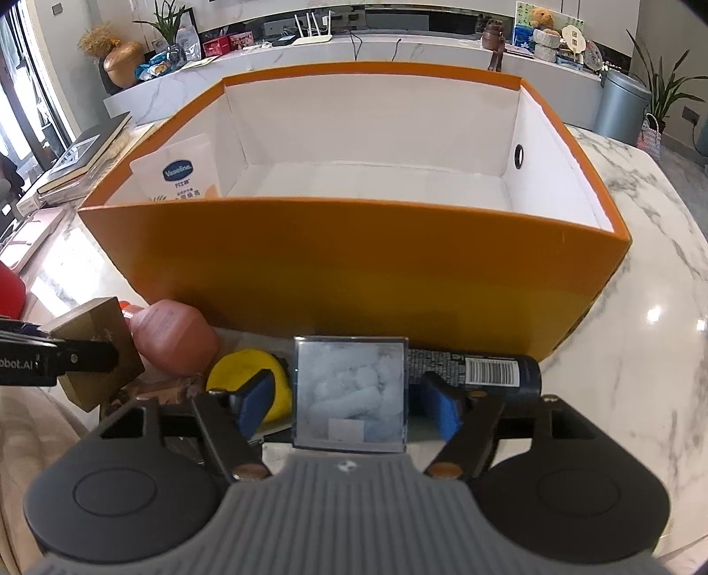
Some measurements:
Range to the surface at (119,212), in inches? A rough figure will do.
6 inches
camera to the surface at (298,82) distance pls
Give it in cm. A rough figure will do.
26 centimeters
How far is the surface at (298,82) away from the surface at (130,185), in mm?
178 millimeters
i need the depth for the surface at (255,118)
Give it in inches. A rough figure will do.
12 inches
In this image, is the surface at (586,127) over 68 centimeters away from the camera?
yep
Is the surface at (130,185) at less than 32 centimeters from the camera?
yep
